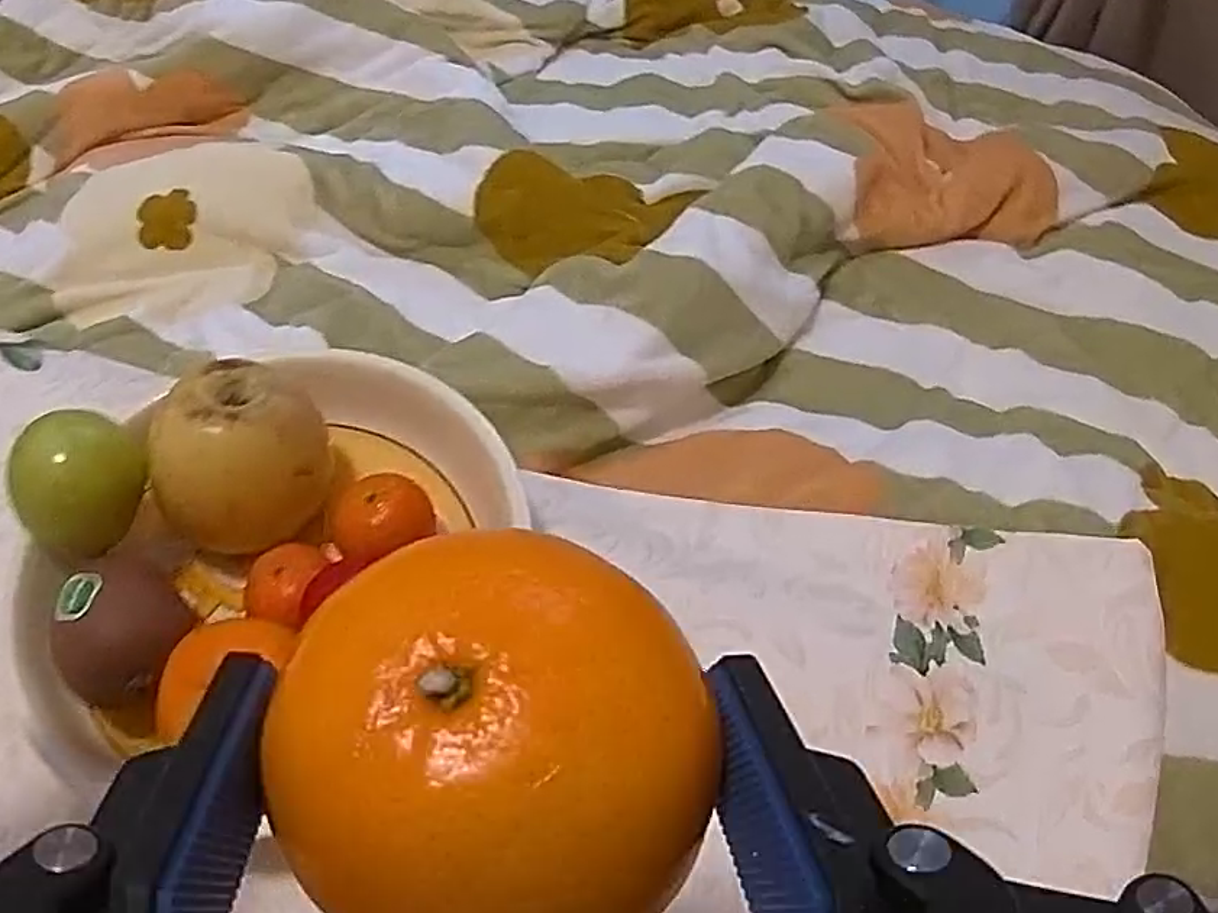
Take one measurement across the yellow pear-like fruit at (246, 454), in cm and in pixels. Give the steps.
Actual size ≈ 7.1 cm
Endpoints: (149, 494), (324, 423)
Apparent size = √((324 - 149)² + (494 - 423)²) = 189 px
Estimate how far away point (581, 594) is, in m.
0.10
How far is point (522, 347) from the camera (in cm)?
58.3
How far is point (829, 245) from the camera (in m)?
0.68
